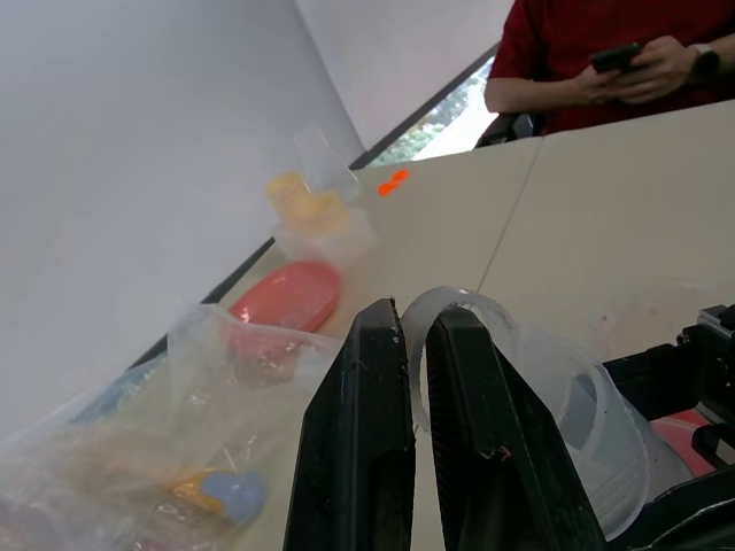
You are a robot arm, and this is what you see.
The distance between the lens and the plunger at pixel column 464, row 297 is 0.098 m.
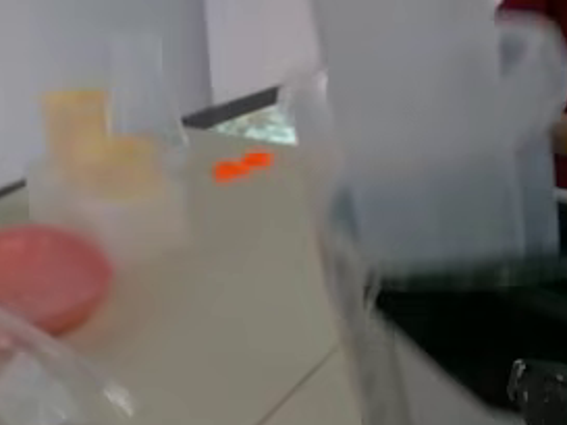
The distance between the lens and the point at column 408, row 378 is 0.148 m.
